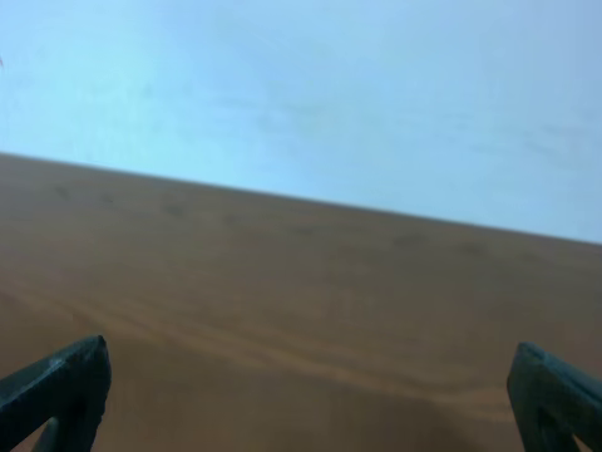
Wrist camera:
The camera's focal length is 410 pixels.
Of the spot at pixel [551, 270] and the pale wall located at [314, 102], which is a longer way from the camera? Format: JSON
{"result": "pale wall located at [314, 102]"}
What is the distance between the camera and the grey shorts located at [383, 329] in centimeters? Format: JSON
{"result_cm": null}
